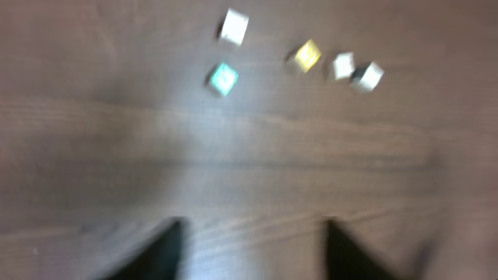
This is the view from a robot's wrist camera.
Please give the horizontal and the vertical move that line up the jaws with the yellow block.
Right by 0.088 meters; up by 0.022 meters
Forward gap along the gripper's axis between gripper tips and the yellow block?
Approximately 0.327 meters
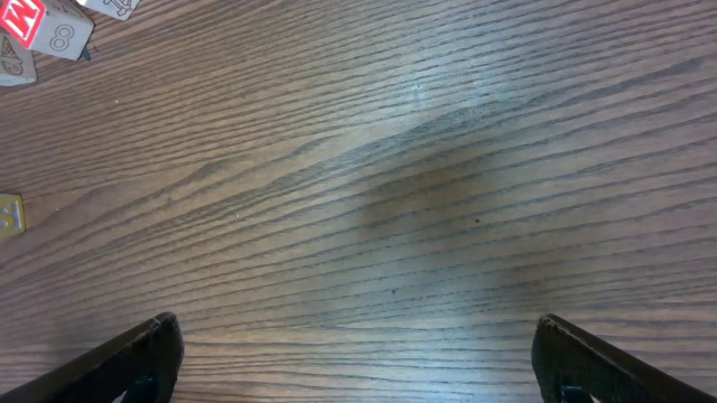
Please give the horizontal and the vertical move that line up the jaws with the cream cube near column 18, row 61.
Left by 0.241 meters; up by 0.055 meters
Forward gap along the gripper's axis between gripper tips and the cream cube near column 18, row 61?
Approximately 0.200 meters
